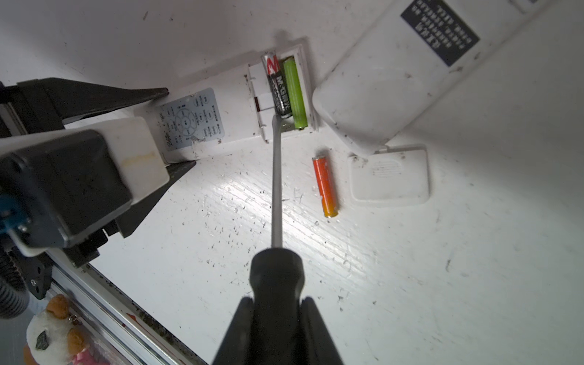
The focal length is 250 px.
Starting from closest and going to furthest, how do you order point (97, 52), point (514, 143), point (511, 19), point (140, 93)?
point (511, 19)
point (514, 143)
point (140, 93)
point (97, 52)

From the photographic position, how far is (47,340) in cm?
30.5

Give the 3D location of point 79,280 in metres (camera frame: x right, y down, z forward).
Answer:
(-0.282, 0.122, 0.317)

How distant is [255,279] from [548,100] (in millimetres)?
174

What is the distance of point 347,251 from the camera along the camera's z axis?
0.194 meters

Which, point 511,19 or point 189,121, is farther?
point 189,121

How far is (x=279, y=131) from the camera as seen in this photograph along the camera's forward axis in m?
0.160

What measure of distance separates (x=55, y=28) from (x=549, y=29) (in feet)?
1.298

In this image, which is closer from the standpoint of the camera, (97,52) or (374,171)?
(374,171)

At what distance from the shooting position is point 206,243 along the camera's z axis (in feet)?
0.772

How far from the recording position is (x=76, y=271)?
320mm

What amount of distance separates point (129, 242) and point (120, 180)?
0.228m

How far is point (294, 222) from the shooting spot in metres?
0.201

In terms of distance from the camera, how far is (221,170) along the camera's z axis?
0.210 meters

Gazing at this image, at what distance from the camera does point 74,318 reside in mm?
326

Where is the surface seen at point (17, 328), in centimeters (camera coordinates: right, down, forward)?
(-46.3, 22.9, 40.2)

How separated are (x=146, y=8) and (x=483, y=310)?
330 millimetres

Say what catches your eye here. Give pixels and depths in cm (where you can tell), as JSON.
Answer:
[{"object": "orange-red battery", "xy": [324, 185], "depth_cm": 17.7}, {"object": "black-handled screwdriver", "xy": [276, 275]}, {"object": "larger white remote", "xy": [414, 58], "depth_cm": 13.5}, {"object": "white cover", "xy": [389, 176], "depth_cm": 16.6}]
